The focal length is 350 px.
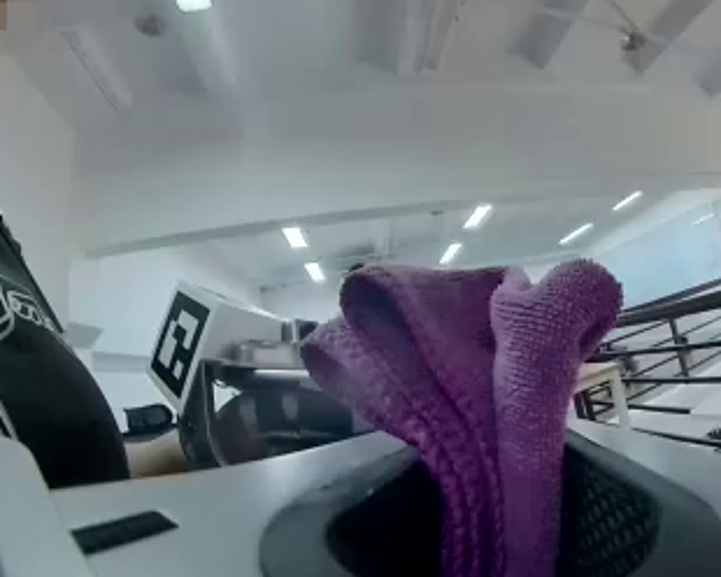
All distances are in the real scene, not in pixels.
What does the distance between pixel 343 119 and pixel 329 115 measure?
0.13 metres

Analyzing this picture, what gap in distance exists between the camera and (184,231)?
2.97 meters

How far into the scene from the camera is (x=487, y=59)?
2.95m

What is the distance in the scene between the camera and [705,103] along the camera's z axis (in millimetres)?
3028

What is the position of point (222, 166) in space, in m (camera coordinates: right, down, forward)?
(-1.206, -0.979, 3.002)

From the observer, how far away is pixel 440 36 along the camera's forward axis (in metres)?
2.52

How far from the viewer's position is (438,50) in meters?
2.68

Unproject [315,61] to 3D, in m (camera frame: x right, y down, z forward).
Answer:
(-0.525, -1.959, 2.895)

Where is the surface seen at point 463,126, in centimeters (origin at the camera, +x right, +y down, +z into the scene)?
(90.2, -154.3, 303.3)

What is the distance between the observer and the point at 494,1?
215.1 centimetres

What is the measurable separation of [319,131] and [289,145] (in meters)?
0.28

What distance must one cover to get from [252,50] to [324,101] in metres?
0.76

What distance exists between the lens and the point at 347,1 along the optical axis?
7.539 ft

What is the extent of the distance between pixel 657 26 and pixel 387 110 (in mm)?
3308

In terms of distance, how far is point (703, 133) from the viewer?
3.00 m

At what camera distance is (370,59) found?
291.1 centimetres

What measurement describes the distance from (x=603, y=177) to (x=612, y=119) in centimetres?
85.6

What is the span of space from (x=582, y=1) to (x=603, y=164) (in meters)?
1.78
